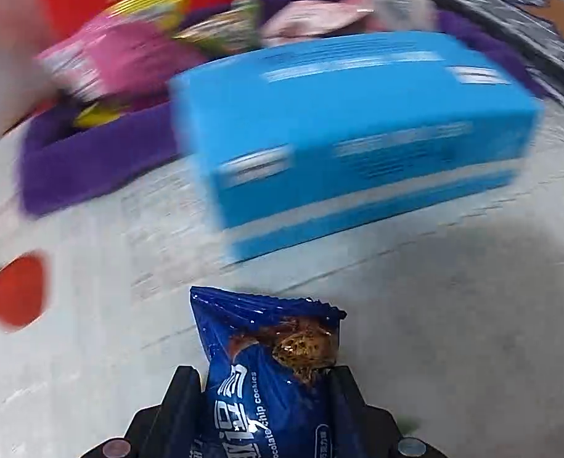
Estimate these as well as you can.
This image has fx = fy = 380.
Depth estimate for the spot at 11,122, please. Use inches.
around 12.2 inches
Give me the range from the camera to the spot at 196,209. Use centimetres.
around 18.9 centimetres
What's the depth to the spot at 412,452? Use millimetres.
around 67 millimetres
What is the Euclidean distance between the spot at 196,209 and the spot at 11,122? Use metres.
around 0.284 metres
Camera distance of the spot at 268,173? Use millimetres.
around 129 millimetres
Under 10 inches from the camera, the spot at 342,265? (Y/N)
Y
